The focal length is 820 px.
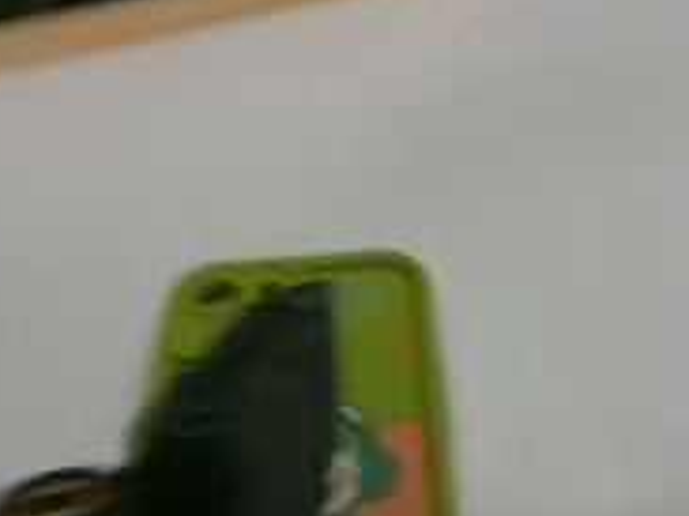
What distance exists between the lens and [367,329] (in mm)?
228

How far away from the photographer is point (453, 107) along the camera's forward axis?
0.332 metres

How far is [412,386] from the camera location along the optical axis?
211 mm

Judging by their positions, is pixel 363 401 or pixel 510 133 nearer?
pixel 363 401

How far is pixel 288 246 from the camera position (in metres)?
0.275

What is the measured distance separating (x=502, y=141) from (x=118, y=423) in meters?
0.170

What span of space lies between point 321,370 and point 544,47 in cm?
30.3

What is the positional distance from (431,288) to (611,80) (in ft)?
0.516

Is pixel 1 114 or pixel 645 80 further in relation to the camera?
pixel 1 114

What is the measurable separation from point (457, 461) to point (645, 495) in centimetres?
4.8

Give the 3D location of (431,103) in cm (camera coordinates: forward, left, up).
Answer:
(33.5, -3.6, 6.2)

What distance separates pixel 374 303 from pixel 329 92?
140 mm

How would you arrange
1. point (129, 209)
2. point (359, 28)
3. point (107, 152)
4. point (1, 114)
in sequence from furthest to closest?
point (359, 28), point (1, 114), point (107, 152), point (129, 209)

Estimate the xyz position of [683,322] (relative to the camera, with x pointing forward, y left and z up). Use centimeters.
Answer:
(22.9, -10.0, -1.9)

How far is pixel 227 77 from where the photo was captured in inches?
14.44

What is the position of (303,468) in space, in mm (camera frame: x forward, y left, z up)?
(89, 4, -23)

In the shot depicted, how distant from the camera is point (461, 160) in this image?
0.993 feet

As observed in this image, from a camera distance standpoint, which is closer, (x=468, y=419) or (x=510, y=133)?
(x=468, y=419)

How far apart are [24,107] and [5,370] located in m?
0.148

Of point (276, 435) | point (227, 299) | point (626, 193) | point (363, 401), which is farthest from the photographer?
point (626, 193)

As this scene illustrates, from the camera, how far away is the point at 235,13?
44.7cm

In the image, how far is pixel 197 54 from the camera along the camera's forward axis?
0.385 metres

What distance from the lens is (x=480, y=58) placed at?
0.361 meters
